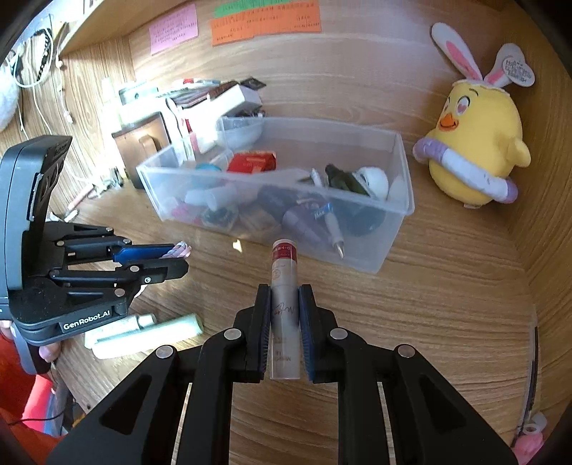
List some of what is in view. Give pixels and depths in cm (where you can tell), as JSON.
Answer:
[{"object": "red cap", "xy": [285, 250], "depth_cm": 13.6}, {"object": "yellow plush chick", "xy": [476, 150]}, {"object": "pale green tube", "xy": [150, 336], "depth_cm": 13.0}, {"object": "clear plastic bin", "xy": [358, 263]}]

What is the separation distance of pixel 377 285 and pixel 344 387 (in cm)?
12.9

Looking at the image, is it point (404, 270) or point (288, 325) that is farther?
point (404, 270)

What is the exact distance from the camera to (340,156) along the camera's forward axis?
26.7cm

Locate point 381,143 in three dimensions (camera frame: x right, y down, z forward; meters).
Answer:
(0.120, -0.113, 0.231)

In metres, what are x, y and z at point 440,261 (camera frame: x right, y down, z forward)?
(0.155, 0.023, 0.174)

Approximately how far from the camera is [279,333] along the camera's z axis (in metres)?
0.099

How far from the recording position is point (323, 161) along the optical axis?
283 millimetres

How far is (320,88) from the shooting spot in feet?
1.017

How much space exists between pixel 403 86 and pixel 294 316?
1.217 feet

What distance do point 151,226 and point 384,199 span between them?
27.6 cm

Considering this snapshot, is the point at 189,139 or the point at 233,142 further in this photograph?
the point at 233,142

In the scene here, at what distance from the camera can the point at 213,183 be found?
0.169 metres

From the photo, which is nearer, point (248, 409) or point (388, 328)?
point (248, 409)

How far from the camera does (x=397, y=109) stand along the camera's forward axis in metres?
0.287

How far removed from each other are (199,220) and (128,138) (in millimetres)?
189

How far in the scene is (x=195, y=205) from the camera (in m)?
0.205

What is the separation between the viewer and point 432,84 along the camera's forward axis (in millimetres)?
226
